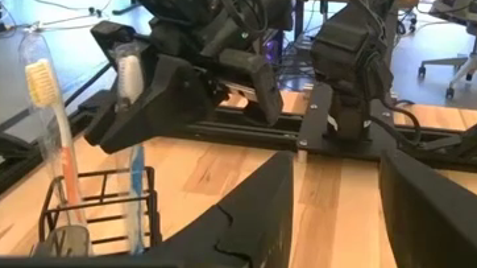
Is the fingertip distance to the pink-handled toothbrush at pixel (70, 172) shorter than 10 cm? Reply YES or NO. Answer: NO
